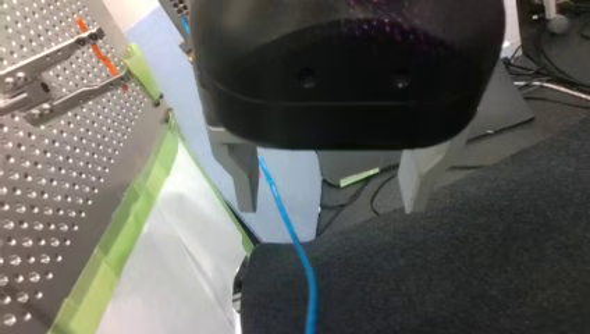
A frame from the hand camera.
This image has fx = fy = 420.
Q1. Looking at this photo, is the point at 274,248 farther from the camera than the point at 189,184?
A1. Yep.

Q2. Looking at this photo, is the point at 170,88 farther from the camera than the point at 46,183?
A2. Yep.

Q3. Looking at this photo, is the point at 309,185 farther from the camera than the point at 234,210?
A3. Yep.

Q4. Judge whether the point at 507,184 lies more than 300 millimetres away from the camera.
A4. Yep.

Q5. Estimate the real-world distance between the point at 189,184 and the point at 274,248.
A5. 266 millimetres.

Q6. Tell me how far it is between the point at 234,210 and the point at 46,183.
A6. 493 millimetres.

Q7. Straight-line distance, the point at 309,185 to the point at 507,184?
A7. 558 millimetres.

